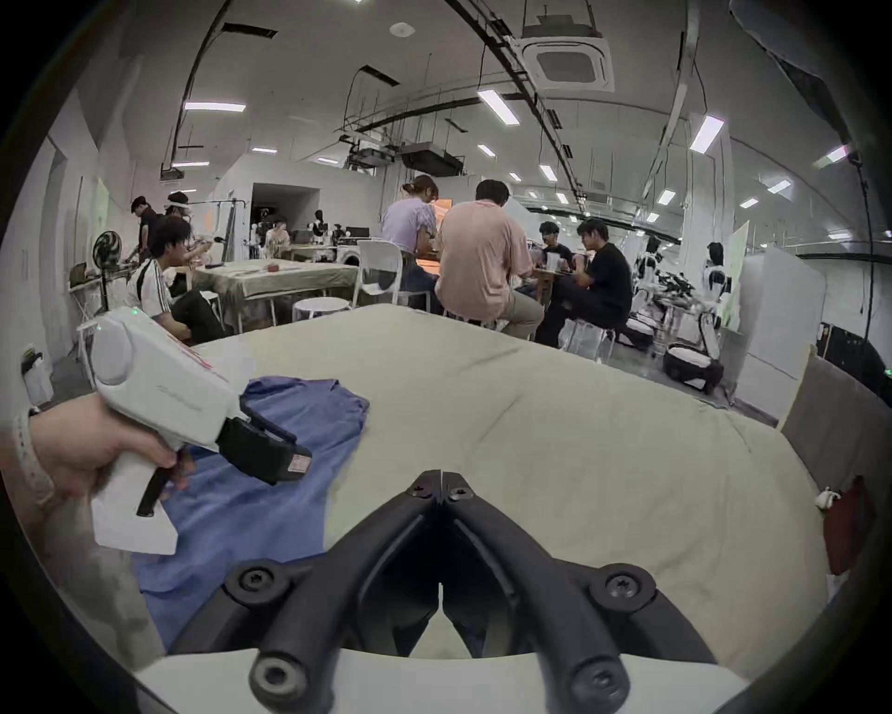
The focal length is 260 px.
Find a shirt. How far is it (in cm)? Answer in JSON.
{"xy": [484, 244], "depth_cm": 129.7}
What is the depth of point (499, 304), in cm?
141.6
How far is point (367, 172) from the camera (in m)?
6.28
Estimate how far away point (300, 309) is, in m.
1.21
